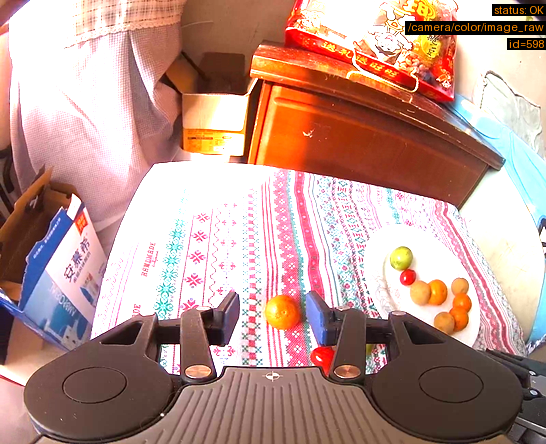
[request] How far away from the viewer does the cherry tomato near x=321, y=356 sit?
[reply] About 7.9 in
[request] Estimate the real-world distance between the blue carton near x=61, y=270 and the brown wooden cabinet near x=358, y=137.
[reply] About 21.0 in
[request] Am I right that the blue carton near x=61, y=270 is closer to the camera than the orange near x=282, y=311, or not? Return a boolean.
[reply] False
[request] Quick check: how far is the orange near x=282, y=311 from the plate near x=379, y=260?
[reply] About 6.0 in
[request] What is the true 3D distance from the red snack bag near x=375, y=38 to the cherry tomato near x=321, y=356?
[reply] About 21.5 in
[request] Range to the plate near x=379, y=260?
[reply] About 11.6 in
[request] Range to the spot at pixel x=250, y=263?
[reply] About 10.4 in
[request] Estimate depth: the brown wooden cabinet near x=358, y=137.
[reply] About 13.5 in
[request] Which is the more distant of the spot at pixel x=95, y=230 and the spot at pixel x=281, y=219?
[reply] The spot at pixel x=95, y=230
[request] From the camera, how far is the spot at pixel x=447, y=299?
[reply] About 11.0 in
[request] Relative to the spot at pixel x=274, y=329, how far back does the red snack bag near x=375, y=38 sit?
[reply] About 5.5 in
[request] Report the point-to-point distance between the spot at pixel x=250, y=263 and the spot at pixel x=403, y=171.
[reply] About 12.1 in
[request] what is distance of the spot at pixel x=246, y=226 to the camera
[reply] About 11.7 in
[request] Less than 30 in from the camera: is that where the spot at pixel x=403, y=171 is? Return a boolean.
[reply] True
